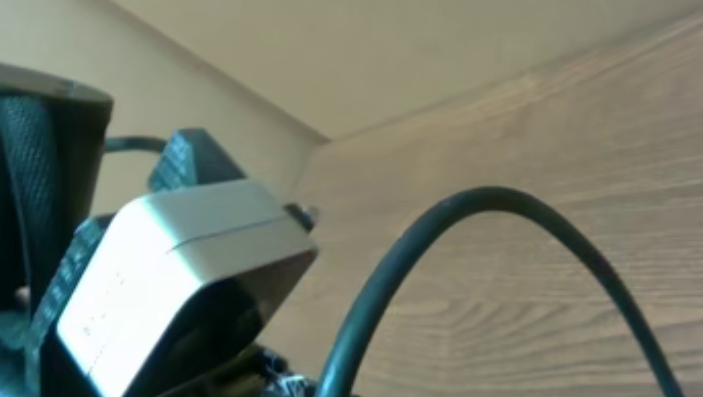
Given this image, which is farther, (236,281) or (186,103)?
(186,103)

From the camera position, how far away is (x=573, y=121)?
0.596 m

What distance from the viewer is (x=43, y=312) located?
0.488 feet

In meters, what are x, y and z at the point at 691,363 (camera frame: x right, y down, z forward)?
(0.203, 0.098, 0.404)

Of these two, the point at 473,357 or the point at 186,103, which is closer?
the point at 473,357

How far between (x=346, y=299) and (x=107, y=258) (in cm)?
65.2

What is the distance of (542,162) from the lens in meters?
0.604

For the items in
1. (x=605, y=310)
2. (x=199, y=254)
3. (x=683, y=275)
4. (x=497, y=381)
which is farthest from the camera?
(x=497, y=381)

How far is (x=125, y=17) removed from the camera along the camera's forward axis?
0.977 metres

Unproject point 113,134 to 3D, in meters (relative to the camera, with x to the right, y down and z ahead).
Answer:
(-0.347, -0.094, 0.953)

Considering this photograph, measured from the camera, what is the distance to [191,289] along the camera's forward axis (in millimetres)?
122

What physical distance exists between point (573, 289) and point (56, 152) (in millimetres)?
414

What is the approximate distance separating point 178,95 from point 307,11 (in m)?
0.348

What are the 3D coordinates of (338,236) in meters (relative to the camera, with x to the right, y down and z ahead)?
(-0.018, 0.049, 0.873)

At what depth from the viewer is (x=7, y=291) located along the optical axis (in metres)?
0.192

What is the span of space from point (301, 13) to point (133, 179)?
37.5 cm

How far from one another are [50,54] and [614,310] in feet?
2.658

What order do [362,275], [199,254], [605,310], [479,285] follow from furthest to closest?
[362,275] → [479,285] → [605,310] → [199,254]

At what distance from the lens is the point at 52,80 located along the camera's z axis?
0.213 m

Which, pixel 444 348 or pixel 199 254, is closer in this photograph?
pixel 199 254

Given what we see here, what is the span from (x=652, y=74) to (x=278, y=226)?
488mm

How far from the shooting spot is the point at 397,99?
84.7 cm

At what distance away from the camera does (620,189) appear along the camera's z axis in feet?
1.687
